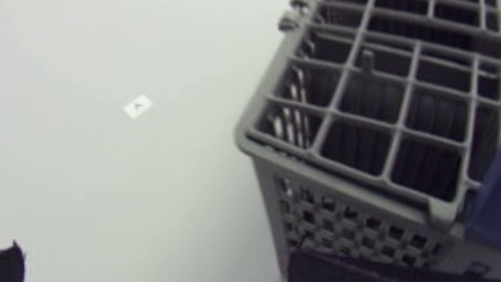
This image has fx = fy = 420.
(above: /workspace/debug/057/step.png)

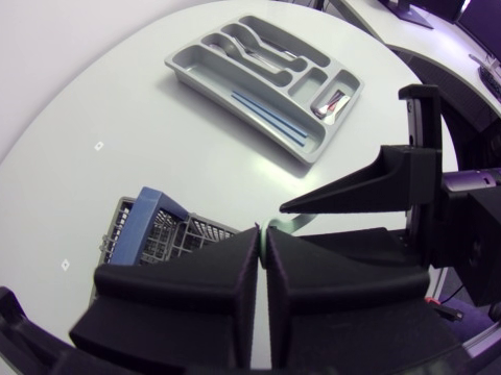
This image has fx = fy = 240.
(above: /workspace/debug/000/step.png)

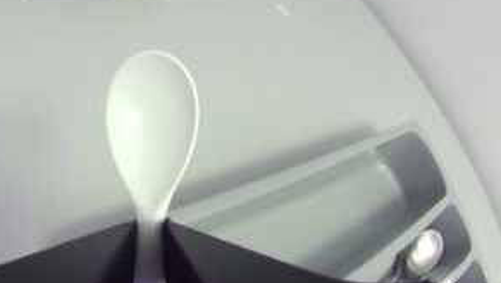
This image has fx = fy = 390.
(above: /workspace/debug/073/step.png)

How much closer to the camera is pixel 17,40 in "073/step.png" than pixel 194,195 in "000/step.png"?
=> 121 mm
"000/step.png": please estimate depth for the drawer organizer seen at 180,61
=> 433 mm
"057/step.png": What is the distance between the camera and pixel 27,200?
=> 259 mm
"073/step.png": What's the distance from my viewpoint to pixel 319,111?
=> 405 mm
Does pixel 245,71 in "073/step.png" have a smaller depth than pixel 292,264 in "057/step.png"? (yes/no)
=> No
